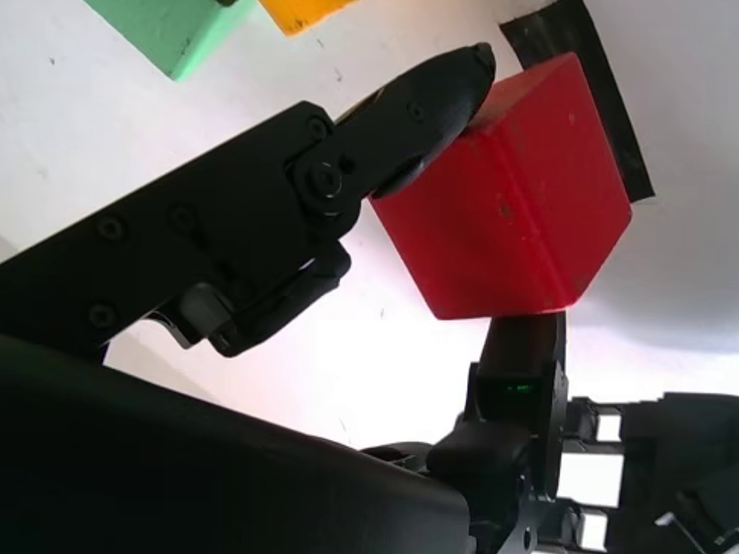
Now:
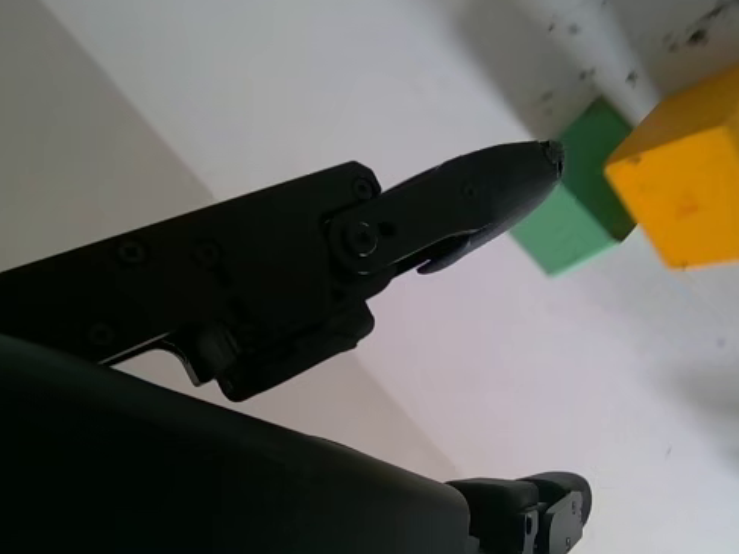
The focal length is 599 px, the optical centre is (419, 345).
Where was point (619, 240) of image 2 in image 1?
[225, 4]
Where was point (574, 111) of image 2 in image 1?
out of view
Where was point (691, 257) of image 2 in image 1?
[300, 9]
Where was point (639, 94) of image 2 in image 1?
out of view
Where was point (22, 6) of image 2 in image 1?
out of view
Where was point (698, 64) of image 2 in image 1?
out of view
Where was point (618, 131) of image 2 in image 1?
out of view
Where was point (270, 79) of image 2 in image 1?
out of view
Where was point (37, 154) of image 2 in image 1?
out of view
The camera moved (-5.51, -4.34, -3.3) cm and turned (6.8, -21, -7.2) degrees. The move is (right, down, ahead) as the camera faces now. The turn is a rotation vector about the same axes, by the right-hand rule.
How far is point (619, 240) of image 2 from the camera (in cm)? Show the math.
Same point in image 1: (225, 4)
Lens distortion: small
Corrected for the turn = (225, 4) rotated by (-6.8, 21, 7.2) degrees = (491, 96)
Disparity in y = 96 − 240 = -144 px
Pixels from centre = 96 − 345 = -249 px
Depth = (focal length × move down − pixels from centre × move ahead) ÷ disparity = (599 × (-4.34) − (-249) × (-3.3)) ÷ (-144) = (-2599.66 − 821.7) ÷ (-144) = -3421.36 ÷ (-144) = 23.8 cm
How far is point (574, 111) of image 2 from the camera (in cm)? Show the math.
Same point in image 1: out of view, so can't triangulate
Estimated depth ≈ 26.0 cm
